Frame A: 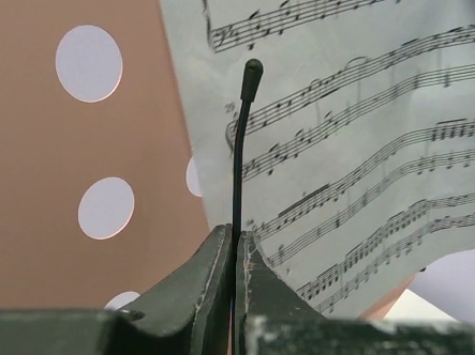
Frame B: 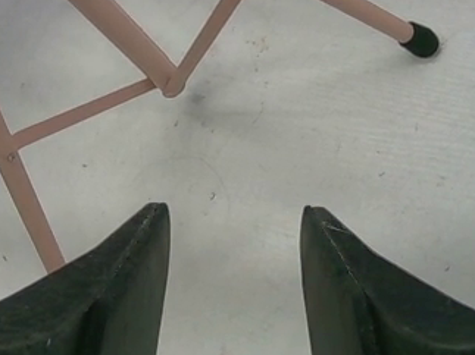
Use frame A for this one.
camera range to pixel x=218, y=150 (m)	0.184
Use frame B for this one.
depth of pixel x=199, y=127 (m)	0.446
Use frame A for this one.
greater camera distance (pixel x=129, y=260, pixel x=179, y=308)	pixel x=129, y=260
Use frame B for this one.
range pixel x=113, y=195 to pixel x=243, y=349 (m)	0.160
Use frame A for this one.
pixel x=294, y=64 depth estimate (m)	0.186
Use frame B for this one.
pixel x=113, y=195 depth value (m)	0.453
